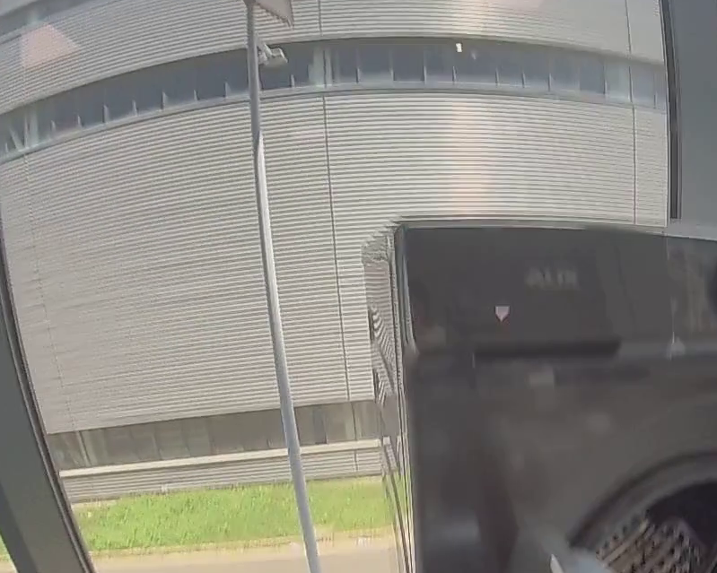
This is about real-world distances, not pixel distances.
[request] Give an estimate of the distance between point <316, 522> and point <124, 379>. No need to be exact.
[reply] 53 centimeters.
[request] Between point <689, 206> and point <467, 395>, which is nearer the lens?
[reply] Point <467, 395>.
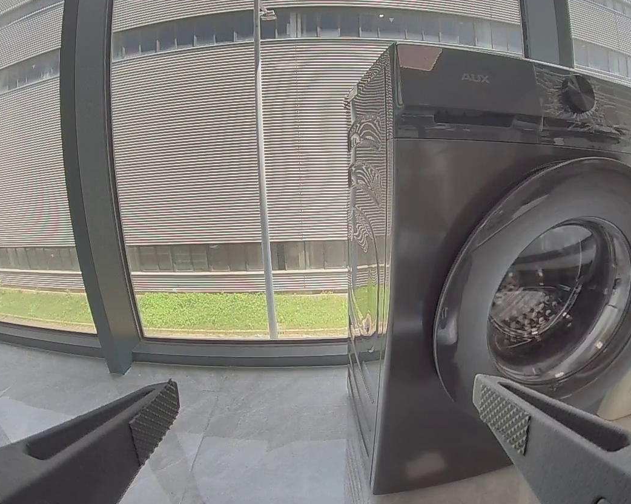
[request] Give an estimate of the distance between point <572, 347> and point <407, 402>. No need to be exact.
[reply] 37 centimeters.
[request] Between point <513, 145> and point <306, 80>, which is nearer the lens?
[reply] Point <513, 145>.
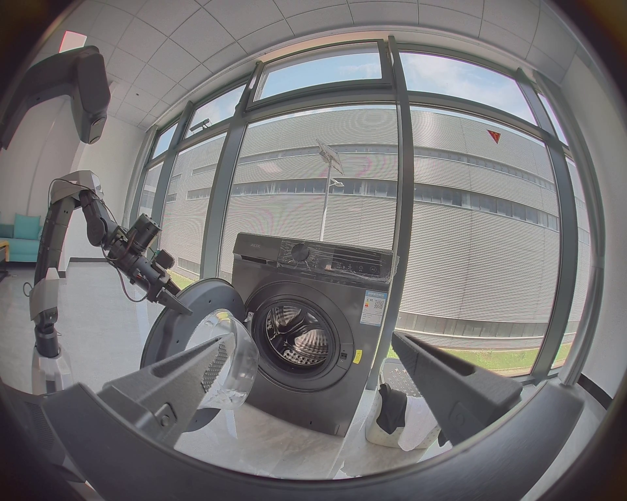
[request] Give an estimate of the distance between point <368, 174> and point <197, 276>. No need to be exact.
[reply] 190 centimeters.
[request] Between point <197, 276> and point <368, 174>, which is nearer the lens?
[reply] Point <368, 174>.
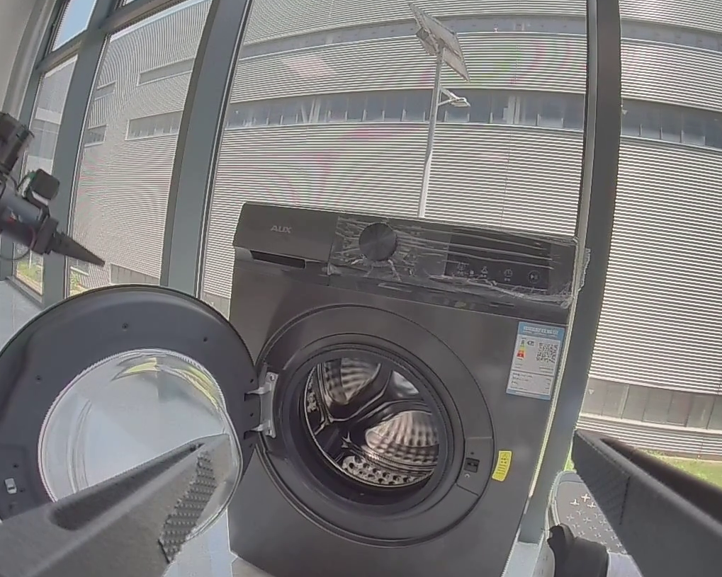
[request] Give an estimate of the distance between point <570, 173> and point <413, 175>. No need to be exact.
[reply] 49 centimeters.
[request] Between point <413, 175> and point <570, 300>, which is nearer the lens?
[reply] Point <570, 300>.
